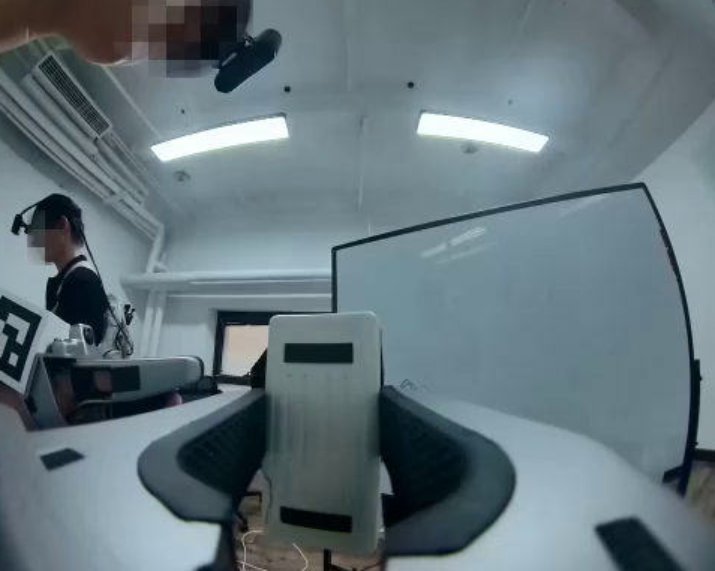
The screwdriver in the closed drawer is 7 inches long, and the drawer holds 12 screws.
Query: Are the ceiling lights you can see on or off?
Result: on
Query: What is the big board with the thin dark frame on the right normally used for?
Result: writing and drawing on
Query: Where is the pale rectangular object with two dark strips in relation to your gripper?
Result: It is held between the two dark jaws of your gripper.
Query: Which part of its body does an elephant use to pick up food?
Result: An elephant uses its trunk to pick up food.
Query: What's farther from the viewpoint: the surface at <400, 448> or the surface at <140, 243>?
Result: The surface at <140, 243>
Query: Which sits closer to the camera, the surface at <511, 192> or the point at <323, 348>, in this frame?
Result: The point at <323, 348>
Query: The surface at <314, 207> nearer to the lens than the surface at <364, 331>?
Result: No
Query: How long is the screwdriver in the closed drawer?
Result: The screwdriver is 7 inches long.
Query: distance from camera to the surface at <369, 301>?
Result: Approximately 0.79 metres
